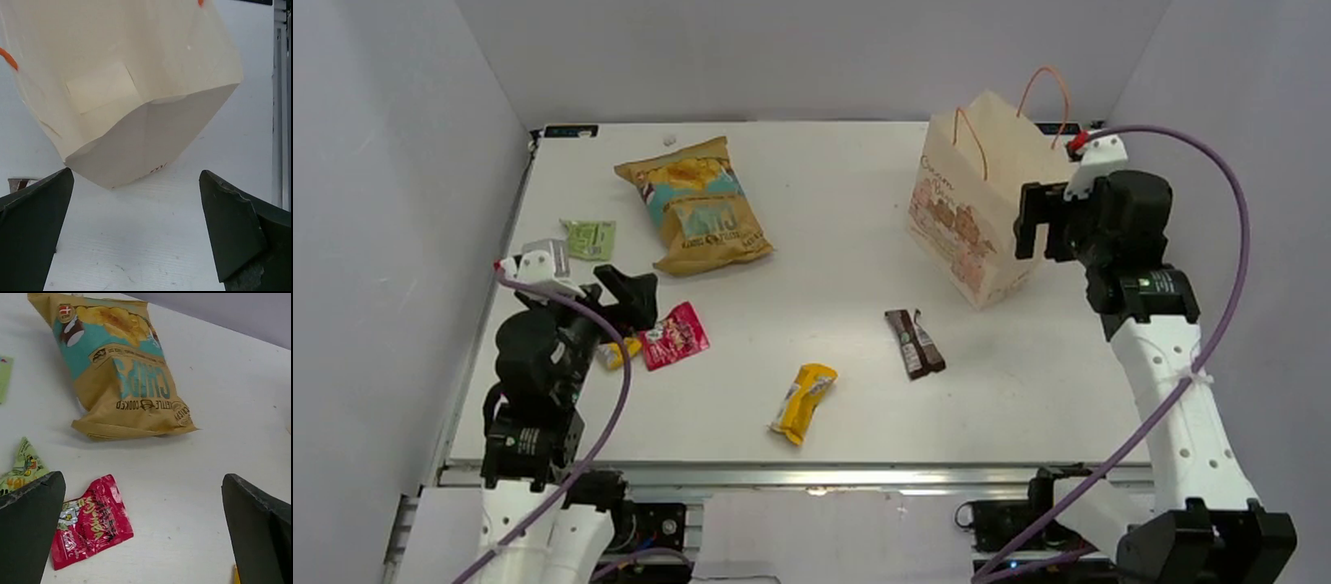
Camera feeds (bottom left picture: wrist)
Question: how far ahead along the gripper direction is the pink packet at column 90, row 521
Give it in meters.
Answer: The pink packet at column 90, row 521: 0.073 m.

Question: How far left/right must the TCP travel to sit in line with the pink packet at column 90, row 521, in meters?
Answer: Should be 0.072 m to the left.

